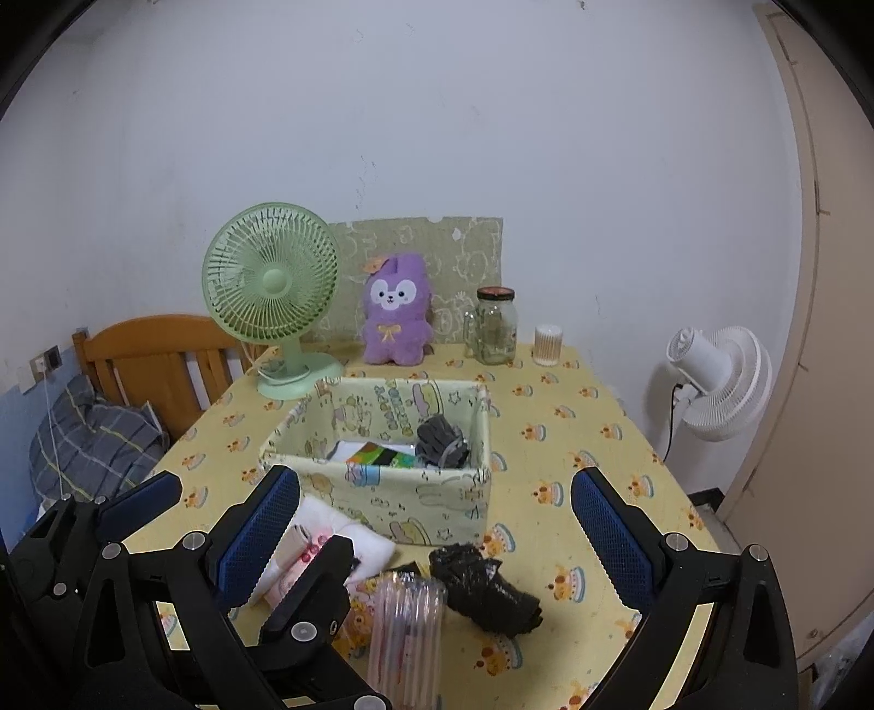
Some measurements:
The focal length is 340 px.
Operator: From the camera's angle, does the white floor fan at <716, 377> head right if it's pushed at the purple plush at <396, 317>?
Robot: no
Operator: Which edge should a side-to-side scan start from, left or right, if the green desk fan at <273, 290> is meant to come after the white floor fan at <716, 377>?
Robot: right
